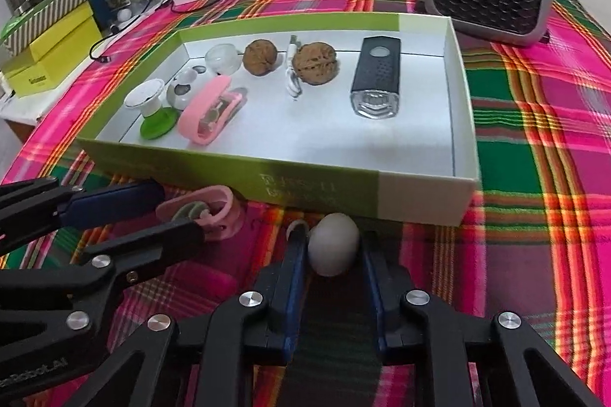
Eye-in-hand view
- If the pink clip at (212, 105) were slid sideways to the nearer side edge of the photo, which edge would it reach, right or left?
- left
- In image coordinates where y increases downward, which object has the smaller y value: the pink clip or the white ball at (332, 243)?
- the pink clip
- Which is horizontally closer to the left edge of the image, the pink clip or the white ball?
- the pink clip
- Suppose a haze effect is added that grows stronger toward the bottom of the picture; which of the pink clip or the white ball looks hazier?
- the white ball
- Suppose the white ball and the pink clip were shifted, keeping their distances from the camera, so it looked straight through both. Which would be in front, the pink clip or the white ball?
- the white ball
